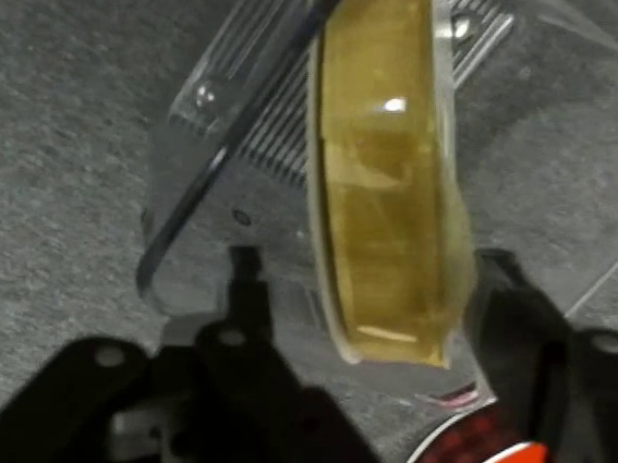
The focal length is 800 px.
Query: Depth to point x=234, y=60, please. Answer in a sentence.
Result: The distance from the camera to point x=234, y=60 is 22.8 centimeters.
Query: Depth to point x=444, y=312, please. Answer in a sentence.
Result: The distance from the camera to point x=444, y=312 is 16.6 centimeters.
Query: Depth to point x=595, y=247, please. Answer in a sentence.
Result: The distance from the camera to point x=595, y=247 is 31.2 centimeters.
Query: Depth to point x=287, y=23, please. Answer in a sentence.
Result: The distance from the camera to point x=287, y=23 is 22.7 centimeters.
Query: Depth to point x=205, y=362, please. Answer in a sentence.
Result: The distance from the camera to point x=205, y=362 is 11.9 centimeters.
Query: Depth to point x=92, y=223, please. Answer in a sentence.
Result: The distance from the camera to point x=92, y=223 is 24.5 centimeters.
